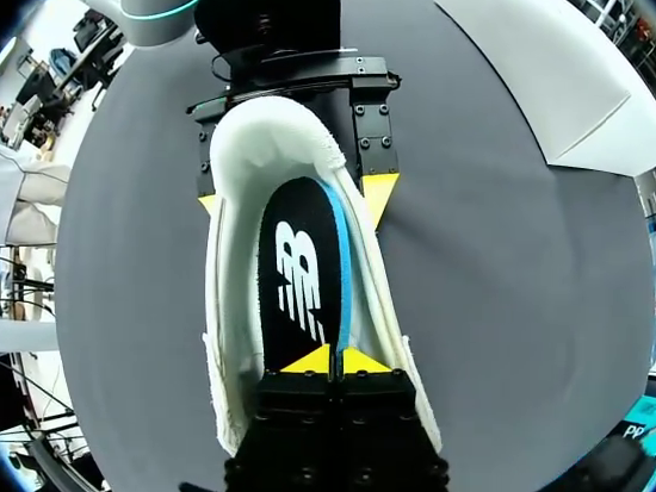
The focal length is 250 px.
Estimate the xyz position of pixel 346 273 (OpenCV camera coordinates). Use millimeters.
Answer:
(8, 11, 103)

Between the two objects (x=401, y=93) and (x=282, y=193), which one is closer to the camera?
(x=282, y=193)

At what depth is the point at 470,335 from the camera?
0.512ft

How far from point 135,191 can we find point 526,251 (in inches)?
15.26

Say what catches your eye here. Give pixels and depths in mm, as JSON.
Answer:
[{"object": "black insole", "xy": [297, 284], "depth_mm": 112}]

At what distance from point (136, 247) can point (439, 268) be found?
0.896 feet

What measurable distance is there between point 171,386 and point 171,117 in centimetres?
28.9

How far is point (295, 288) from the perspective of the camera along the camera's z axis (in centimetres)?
11.3

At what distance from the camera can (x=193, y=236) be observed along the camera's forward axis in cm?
19.1

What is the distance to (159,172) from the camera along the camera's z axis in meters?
0.211

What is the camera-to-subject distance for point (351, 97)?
12.9 centimetres

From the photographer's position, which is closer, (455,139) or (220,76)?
(455,139)

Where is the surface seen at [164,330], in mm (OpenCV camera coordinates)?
(-145, 73, 177)

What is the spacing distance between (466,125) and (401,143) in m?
0.075

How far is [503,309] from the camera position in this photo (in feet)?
0.514

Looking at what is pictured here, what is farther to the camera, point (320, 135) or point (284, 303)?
point (284, 303)

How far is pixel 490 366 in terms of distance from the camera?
0.488 feet

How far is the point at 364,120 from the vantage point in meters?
0.127
